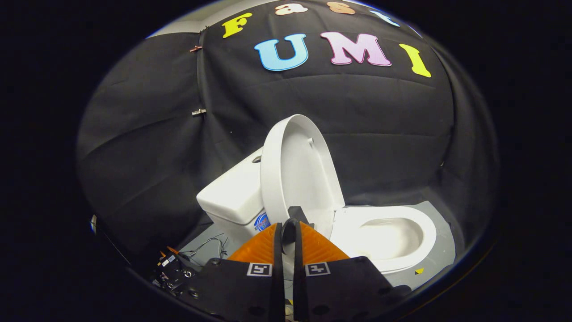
- 3D dist the surface at column 386, row 189 to the surface at column 368, row 136: 420 mm.
- sensor-to-surface at column 256, row 155 distance: 328 mm.
- closer to camera (the surface at column 209, row 161 vs the surface at column 386, row 189): The surface at column 386, row 189.
- Euclidean distance the surface at column 307, row 78 to the surface at column 256, row 155: 600 mm.
- the surface at column 249, row 193 / the surface at column 243, row 171 distance: 86 mm.
- the surface at column 368, row 136 depth estimate: 677 mm.
- farther item, the surface at column 249, row 193 vs the surface at column 307, row 78: The surface at column 307, row 78.
